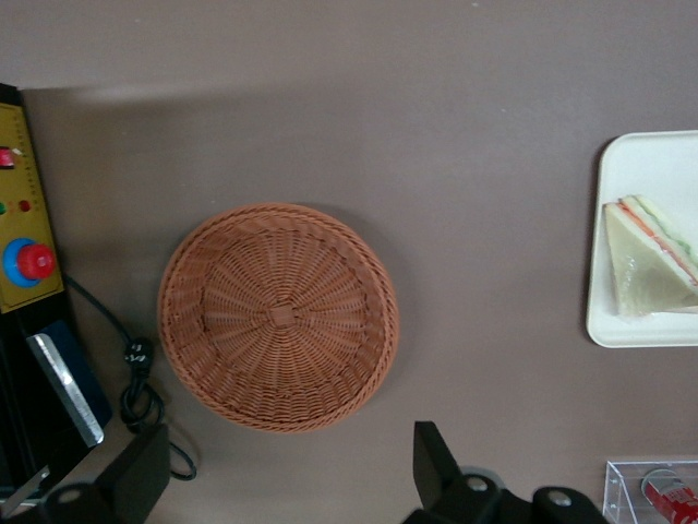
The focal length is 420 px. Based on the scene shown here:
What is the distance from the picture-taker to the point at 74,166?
1.753 feet

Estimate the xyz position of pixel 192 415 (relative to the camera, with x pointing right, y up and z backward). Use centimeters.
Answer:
(-22.8, -21.1, -60.1)

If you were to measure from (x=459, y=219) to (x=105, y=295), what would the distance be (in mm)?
479

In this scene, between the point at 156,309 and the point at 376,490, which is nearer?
the point at 156,309

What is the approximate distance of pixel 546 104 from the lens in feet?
1.609

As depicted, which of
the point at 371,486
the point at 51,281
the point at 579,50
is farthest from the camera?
the point at 371,486

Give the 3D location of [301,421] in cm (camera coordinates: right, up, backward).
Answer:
(-6.4, -19.7, -53.8)

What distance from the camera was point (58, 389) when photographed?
0.489 meters

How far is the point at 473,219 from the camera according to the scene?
20.58 inches

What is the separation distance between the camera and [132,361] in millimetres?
553

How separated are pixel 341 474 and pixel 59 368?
0.392 metres

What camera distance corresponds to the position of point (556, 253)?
1.728 ft

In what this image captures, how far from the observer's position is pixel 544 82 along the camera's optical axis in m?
0.486

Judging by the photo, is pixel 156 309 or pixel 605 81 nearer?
pixel 605 81

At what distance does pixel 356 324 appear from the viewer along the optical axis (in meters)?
0.544

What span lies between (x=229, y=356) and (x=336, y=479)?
240 mm

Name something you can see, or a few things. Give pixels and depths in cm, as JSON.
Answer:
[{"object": "sandwich", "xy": [646, 257], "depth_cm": 50.8}, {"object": "tray", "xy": [644, 168], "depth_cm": 50.0}]

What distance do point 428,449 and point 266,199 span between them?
44.5 centimetres
